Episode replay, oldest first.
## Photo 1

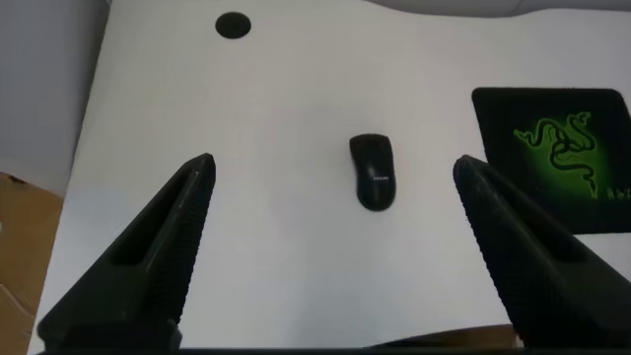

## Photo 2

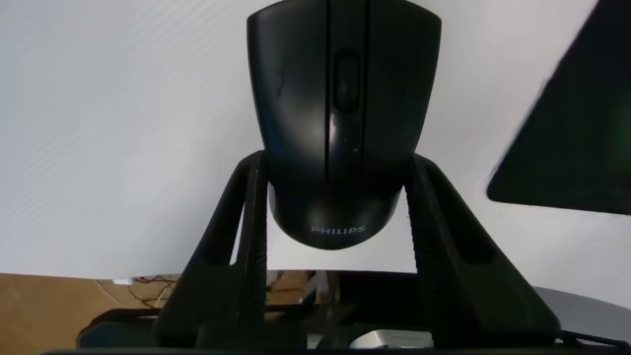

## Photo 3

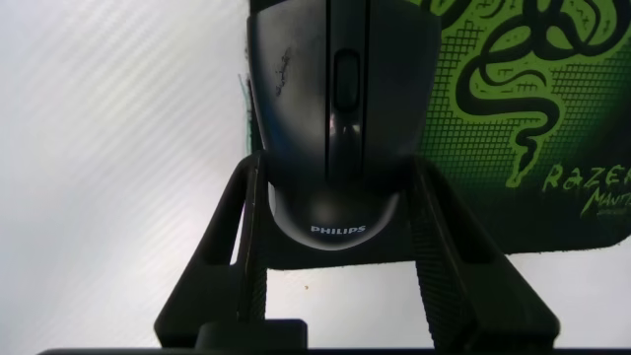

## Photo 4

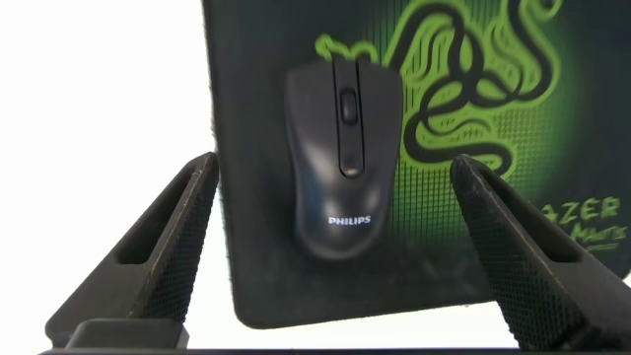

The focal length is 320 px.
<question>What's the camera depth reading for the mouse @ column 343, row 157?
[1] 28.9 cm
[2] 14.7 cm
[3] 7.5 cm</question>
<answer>[2] 14.7 cm</answer>
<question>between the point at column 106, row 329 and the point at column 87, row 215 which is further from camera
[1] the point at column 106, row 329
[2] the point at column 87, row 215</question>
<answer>[2] the point at column 87, row 215</answer>
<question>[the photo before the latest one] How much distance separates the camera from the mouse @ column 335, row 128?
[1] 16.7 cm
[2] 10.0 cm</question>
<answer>[2] 10.0 cm</answer>
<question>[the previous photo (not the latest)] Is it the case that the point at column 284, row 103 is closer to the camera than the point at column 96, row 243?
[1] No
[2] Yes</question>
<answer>[2] Yes</answer>
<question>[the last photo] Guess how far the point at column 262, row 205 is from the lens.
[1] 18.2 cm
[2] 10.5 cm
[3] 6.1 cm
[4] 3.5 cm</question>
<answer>[1] 18.2 cm</answer>
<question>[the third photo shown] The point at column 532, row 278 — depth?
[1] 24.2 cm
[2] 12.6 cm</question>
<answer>[1] 24.2 cm</answer>
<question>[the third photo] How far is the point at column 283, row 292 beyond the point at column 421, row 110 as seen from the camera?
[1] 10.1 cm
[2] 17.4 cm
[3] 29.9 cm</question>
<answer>[1] 10.1 cm</answer>
